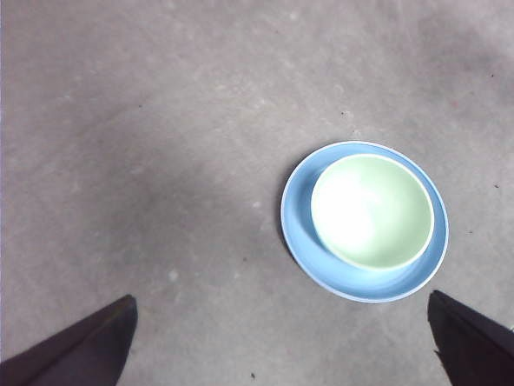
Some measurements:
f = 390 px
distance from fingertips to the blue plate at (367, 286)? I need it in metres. 0.343 m.
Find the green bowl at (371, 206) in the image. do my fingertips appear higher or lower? Lower.
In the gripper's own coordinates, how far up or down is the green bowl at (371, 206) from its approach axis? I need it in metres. Down 0.098 m.
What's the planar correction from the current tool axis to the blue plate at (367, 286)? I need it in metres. Right 0.094 m / down 0.168 m.
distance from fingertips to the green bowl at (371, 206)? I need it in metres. 0.387 m.
